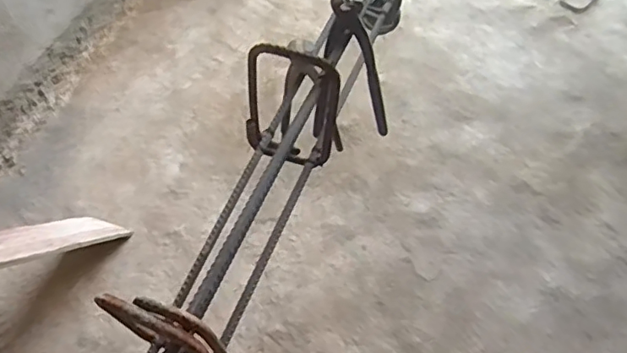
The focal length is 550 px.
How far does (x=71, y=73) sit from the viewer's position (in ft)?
7.146

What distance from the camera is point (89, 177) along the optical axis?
76.83 inches

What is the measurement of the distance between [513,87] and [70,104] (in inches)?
67.33

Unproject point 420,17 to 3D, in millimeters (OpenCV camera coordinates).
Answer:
(448, -667, 2323)

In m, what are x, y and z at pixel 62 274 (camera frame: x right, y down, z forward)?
(-0.787, 0.309, 1.741)

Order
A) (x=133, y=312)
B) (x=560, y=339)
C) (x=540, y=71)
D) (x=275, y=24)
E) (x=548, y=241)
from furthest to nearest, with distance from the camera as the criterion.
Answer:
1. (x=275, y=24)
2. (x=540, y=71)
3. (x=548, y=241)
4. (x=560, y=339)
5. (x=133, y=312)

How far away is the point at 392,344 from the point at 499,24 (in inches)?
57.89

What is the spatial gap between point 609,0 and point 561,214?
122.7 cm

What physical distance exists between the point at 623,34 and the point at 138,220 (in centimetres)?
205.4

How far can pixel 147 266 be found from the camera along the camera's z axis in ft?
5.605

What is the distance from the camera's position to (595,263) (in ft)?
5.364

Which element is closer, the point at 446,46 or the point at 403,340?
the point at 403,340

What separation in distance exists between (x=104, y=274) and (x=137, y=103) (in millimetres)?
755

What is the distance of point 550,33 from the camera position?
228.4 cm

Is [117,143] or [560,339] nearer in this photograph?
[560,339]

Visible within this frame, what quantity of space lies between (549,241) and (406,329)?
531mm

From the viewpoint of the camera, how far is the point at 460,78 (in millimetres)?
2105

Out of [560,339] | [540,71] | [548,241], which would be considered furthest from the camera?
[540,71]

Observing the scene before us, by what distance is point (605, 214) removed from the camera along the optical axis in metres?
1.736

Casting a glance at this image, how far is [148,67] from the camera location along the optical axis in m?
2.245

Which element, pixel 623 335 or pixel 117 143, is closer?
pixel 623 335

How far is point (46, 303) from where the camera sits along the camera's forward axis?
5.673 feet

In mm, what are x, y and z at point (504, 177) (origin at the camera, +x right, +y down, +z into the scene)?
(626, 4, 1813)
